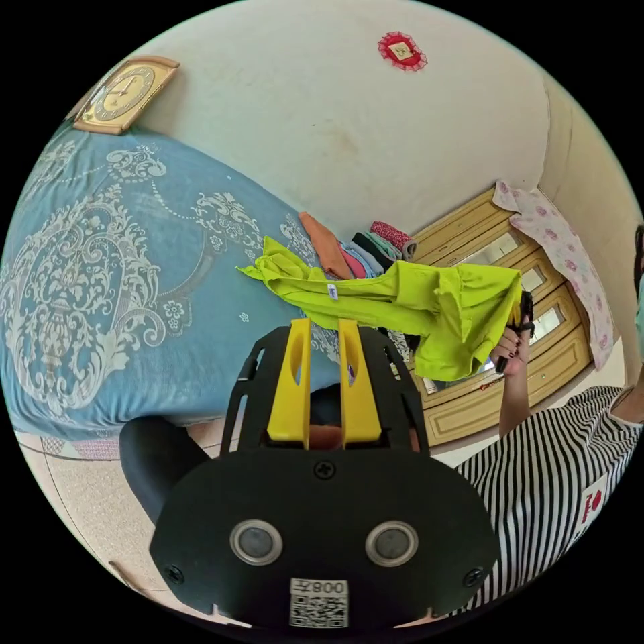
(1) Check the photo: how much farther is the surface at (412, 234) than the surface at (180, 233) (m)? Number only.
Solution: 1.438
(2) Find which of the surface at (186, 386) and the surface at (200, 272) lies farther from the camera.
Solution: surface at (200, 272)
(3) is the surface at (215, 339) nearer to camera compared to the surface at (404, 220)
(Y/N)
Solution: Y
